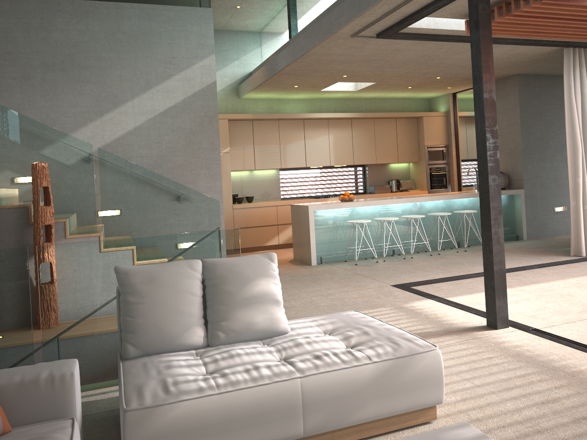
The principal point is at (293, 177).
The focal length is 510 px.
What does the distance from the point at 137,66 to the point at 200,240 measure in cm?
401

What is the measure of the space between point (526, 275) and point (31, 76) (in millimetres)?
6590

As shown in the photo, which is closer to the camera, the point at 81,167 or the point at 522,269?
the point at 81,167

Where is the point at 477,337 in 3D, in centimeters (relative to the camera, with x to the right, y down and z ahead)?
(143, 124, 393)

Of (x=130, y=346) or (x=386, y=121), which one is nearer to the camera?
(x=130, y=346)

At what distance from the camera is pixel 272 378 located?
2339 mm

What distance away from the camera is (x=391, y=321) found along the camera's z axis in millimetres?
4504

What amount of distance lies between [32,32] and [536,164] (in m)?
8.27

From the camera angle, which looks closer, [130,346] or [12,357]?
[130,346]

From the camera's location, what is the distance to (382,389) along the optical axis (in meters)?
2.49

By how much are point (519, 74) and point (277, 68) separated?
4468 mm

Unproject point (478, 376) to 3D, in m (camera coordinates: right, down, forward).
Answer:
(1.17, 1.26, 3.19)

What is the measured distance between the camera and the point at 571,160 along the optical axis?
23.4ft

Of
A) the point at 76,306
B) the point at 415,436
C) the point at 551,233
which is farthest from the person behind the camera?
the point at 551,233

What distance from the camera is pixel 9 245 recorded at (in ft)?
16.3

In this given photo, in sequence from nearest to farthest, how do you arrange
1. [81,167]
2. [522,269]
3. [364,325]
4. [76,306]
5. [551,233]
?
[364,325] < [76,306] < [81,167] < [522,269] < [551,233]

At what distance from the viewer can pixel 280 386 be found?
2.32m

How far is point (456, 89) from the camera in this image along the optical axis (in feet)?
34.0

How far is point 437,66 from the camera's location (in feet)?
26.0

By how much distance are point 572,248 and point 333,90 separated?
485cm

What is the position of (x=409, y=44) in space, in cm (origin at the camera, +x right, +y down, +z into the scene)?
(148, -171, 649)

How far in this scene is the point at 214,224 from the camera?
5.76 metres

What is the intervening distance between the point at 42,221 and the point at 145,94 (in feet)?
8.21
